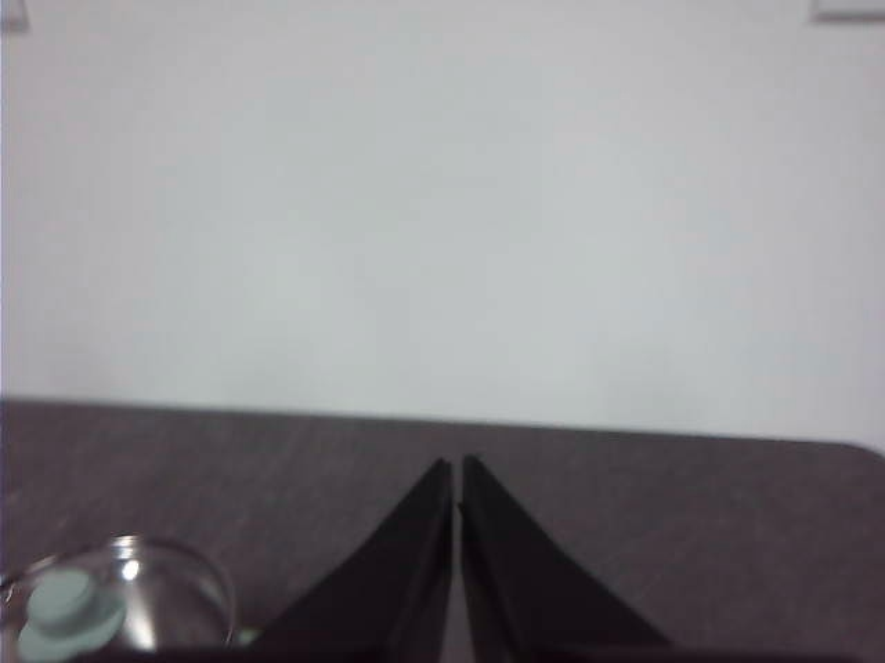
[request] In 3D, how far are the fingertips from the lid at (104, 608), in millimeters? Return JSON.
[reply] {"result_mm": 293}
